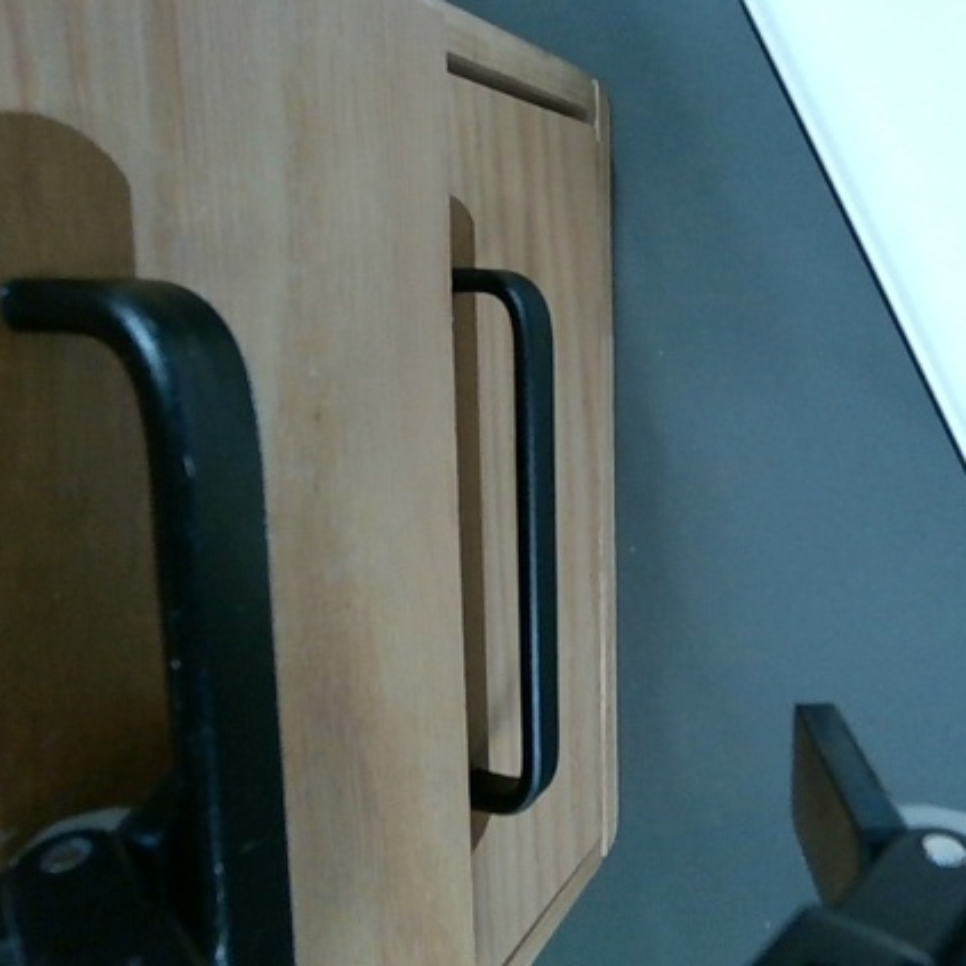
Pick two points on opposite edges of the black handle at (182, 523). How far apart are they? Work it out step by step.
True size ≈ 8.1 cm
Opposite edges: (104, 282), (285, 843)
Size in the image = √((285 − 104)² + (843 − 282)²) = 589 px
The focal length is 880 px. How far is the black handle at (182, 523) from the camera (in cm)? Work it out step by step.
Distance = focal length × true size ÷ size in the image = 880 × 8.1 ÷ 589 = 12.1 cm
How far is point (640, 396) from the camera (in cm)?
38.2
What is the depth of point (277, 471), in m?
0.175
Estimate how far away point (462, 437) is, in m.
0.271
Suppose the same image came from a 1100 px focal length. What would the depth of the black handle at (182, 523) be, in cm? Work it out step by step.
Distance = focal length × true size ÷ size in the image = 1100 × 8.1 ÷ 589 = 15.1 cm
